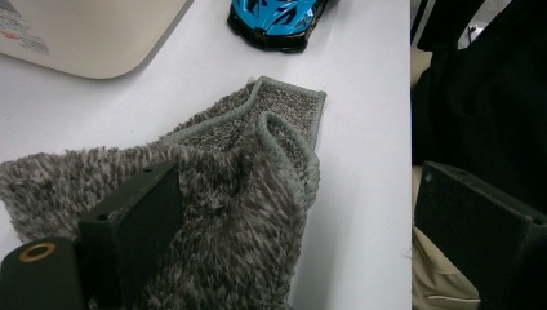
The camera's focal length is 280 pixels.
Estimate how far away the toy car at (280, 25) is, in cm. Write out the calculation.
Actual span: about 6.4 cm
Edges: (231, 25), (314, 25)
Apparent span = 314 - 231 = 83 px
Distance = focal length * actual span / apparent span = 280 * 6.4 / 83 = 21.6 cm
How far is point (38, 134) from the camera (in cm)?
16.9
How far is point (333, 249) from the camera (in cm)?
15.9
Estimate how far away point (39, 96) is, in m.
0.181
